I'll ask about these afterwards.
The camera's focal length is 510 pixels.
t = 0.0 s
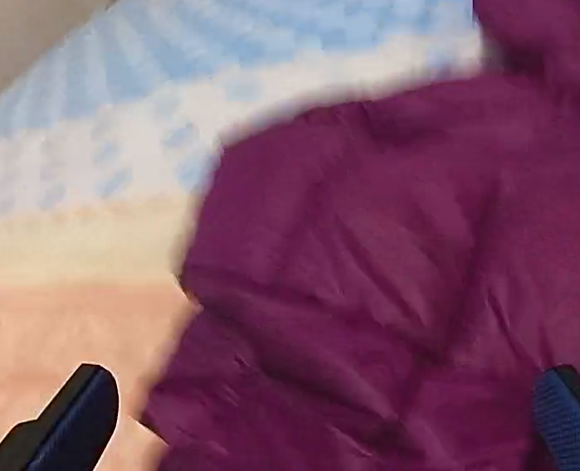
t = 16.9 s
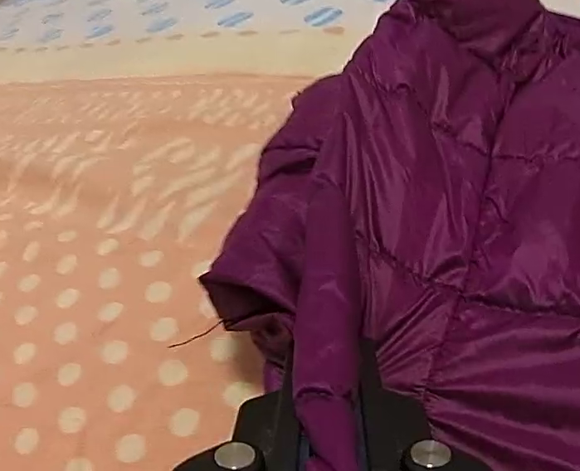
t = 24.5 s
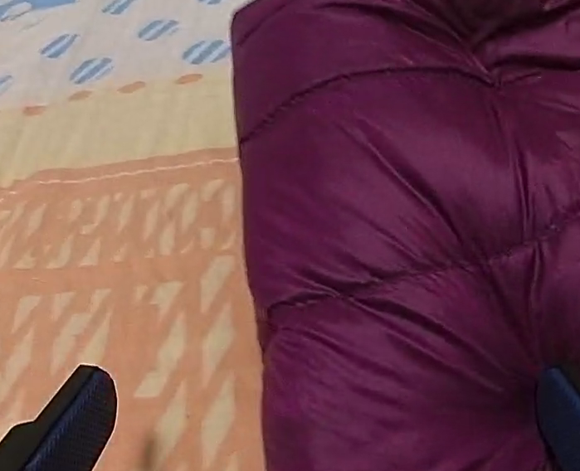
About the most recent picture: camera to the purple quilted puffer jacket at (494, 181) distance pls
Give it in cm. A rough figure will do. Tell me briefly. Depth: 12 centimeters.
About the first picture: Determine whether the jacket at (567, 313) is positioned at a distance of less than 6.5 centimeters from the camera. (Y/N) N
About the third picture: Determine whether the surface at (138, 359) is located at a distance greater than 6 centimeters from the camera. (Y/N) Y
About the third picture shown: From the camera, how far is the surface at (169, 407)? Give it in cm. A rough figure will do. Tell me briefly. I'd say 13 centimeters.
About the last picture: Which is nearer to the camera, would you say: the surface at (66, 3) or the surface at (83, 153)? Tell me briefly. It's the surface at (83, 153).
